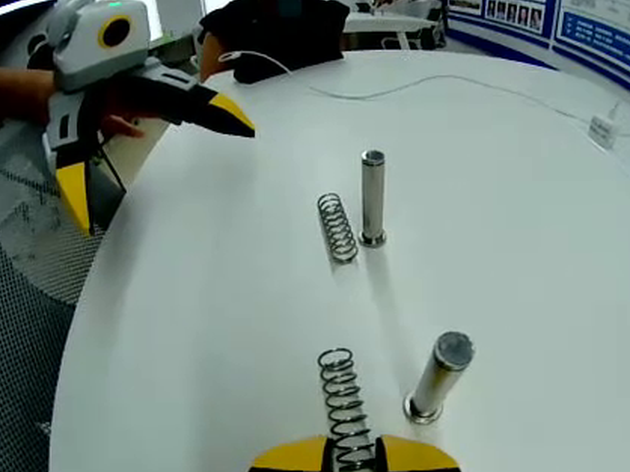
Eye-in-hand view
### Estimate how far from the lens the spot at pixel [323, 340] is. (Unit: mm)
145 mm.

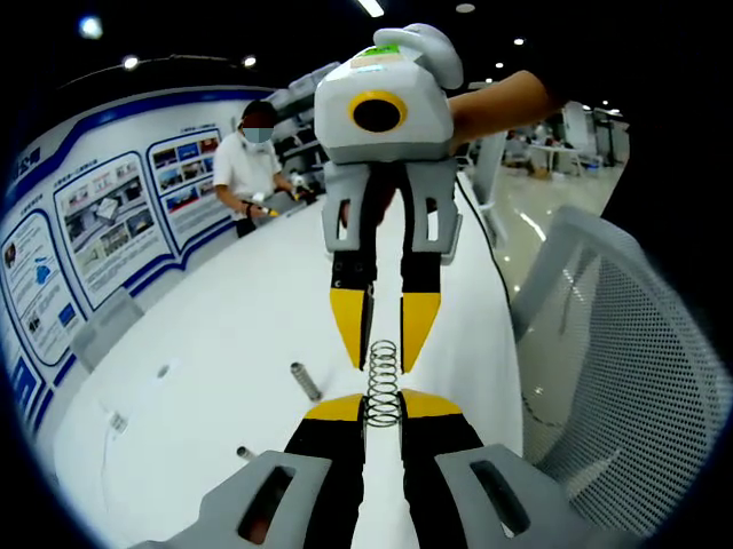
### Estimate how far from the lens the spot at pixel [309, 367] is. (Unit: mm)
296 mm.

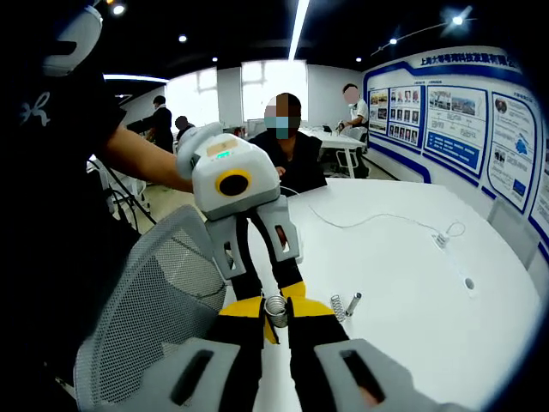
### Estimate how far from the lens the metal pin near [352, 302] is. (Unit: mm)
242 mm.

